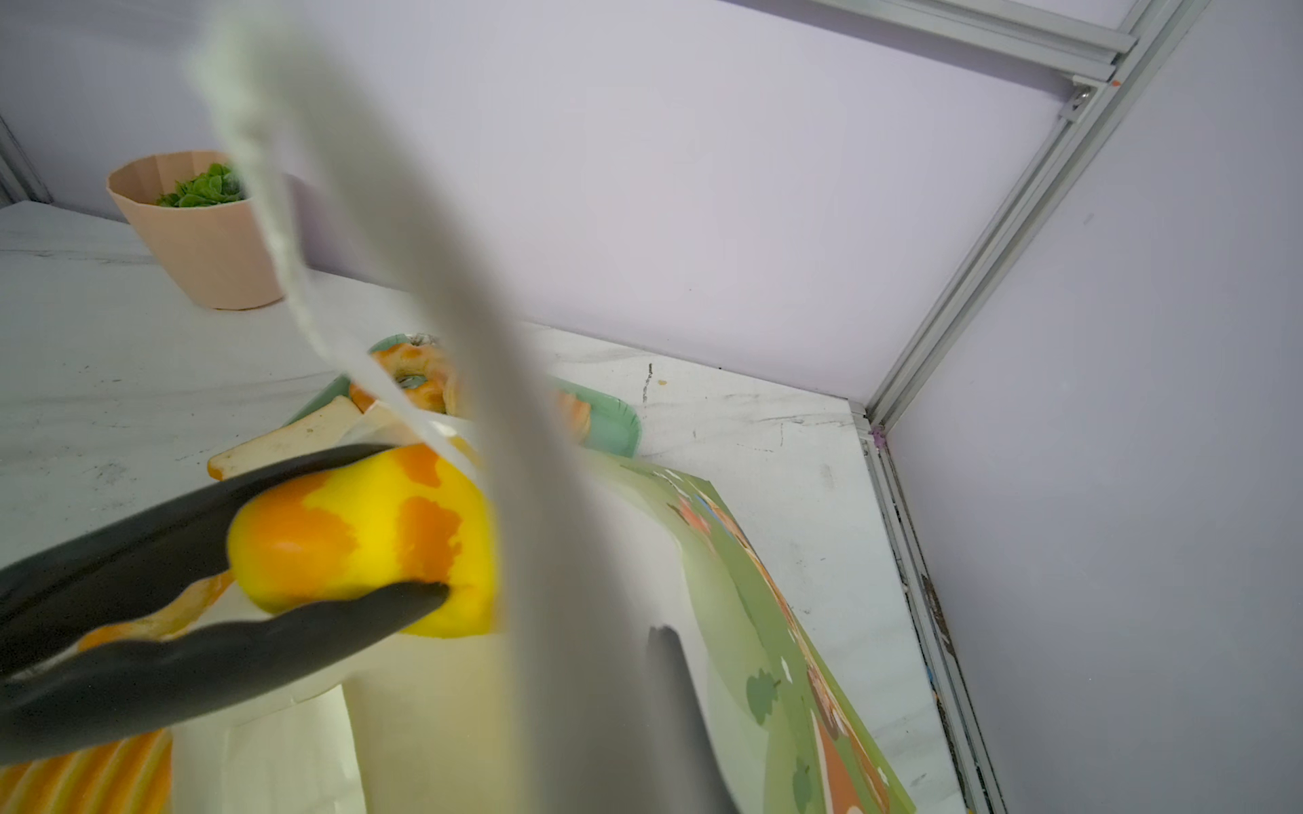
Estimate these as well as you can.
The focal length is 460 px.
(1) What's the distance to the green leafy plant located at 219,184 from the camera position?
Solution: The z-distance from the camera to the green leafy plant located at 219,184 is 46.4 cm.
